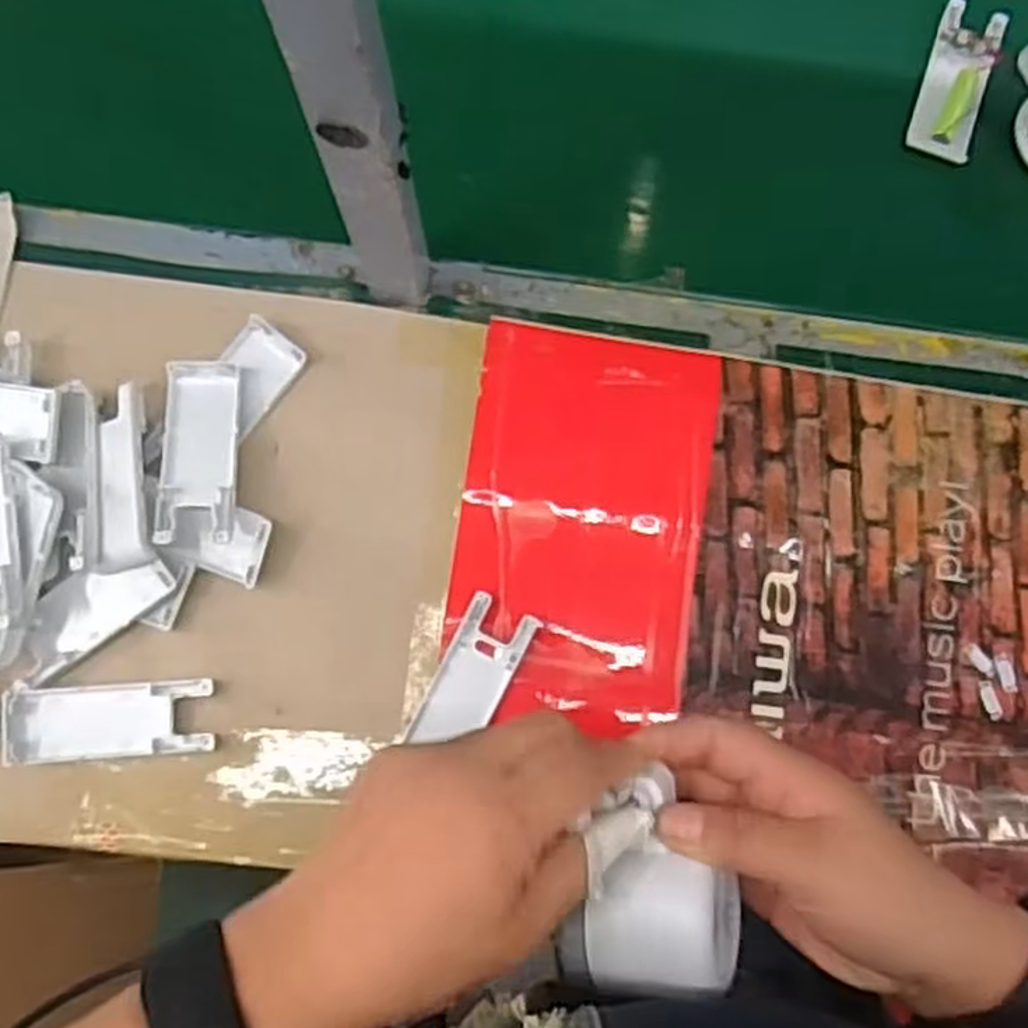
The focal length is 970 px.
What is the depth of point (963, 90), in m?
0.608
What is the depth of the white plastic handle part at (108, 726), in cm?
52.1
